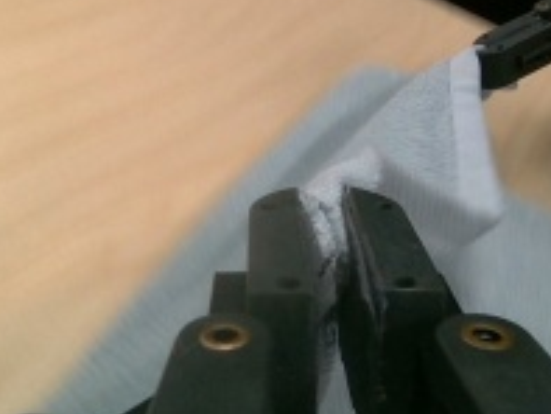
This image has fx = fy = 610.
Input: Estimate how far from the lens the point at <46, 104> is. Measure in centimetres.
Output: 31.2
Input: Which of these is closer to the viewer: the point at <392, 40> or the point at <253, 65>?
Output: point at <253, 65>
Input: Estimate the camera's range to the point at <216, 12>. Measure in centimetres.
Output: 44.7
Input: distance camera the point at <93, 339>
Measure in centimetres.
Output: 22.1
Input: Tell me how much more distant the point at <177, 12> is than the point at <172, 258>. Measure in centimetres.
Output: 17.0
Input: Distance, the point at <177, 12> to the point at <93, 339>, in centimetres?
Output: 28.0
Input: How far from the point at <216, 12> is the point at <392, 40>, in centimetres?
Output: 14.5
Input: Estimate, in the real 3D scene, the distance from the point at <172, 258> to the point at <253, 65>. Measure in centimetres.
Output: 18.5
